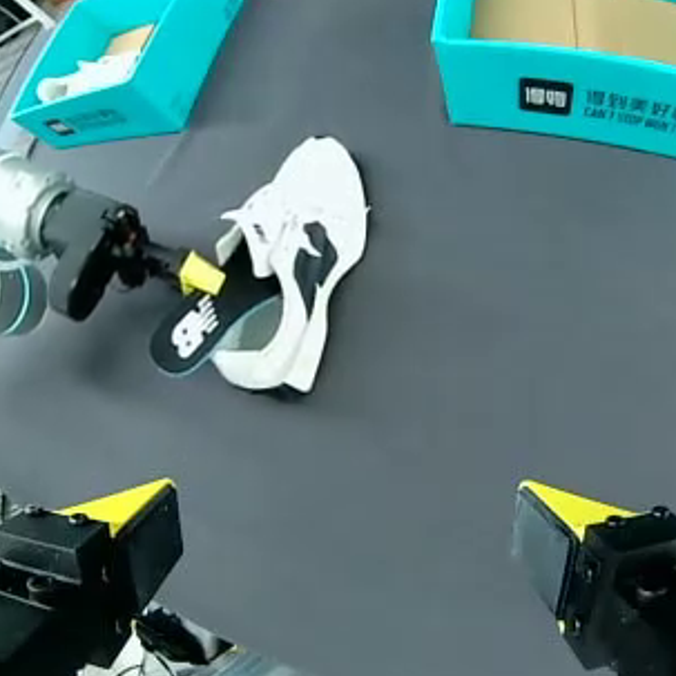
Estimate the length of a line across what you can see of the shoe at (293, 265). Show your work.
Real span: about 12.8 cm
Opposite edges: (222, 238), (338, 283)
Span in the image = sqrt((338 - 222)^2 + (283 - 238)^2) = 124 px
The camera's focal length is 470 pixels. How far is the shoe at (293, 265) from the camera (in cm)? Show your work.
Distance = focal length * real span / span in the image = 470 * 12.8 / 124 = 48.5 cm
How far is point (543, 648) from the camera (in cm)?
35.8
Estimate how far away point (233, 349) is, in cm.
44.4
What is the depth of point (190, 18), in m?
0.586
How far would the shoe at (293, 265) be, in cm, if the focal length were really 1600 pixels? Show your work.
Distance = focal length * real span / span in the image = 1600 * 12.8 / 124 = 165.2 cm
